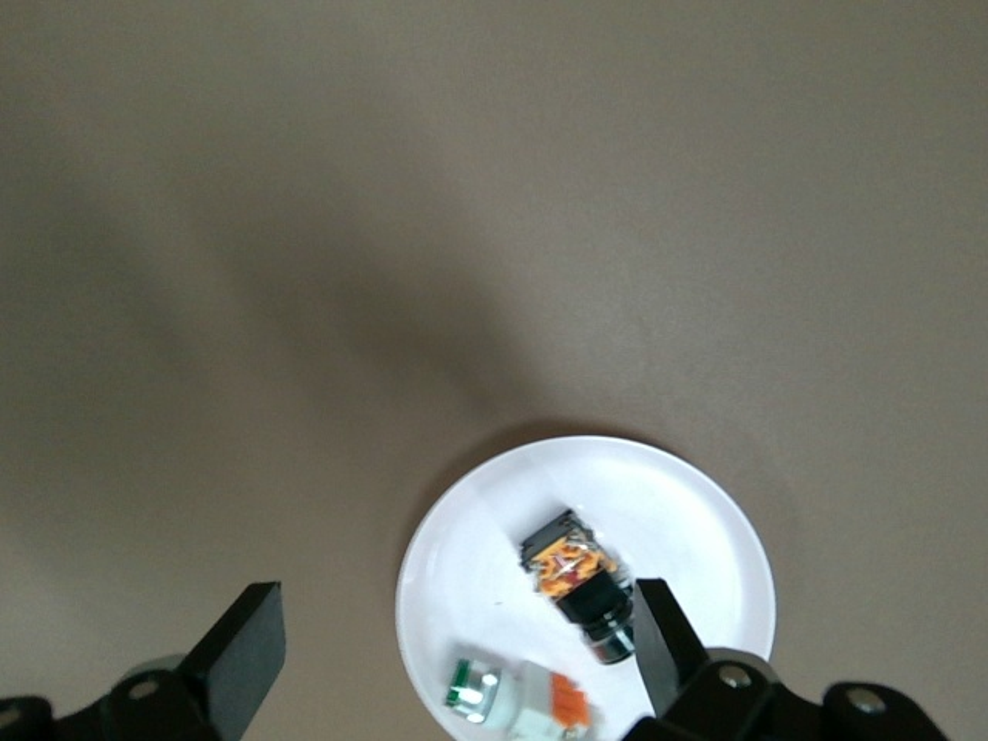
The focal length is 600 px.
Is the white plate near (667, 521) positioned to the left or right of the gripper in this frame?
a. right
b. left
a. right
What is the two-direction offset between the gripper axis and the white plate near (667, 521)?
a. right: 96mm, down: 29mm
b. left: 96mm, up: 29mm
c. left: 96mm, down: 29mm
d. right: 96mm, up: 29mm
a. right: 96mm, down: 29mm
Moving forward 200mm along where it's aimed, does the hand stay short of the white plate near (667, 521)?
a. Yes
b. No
b. No
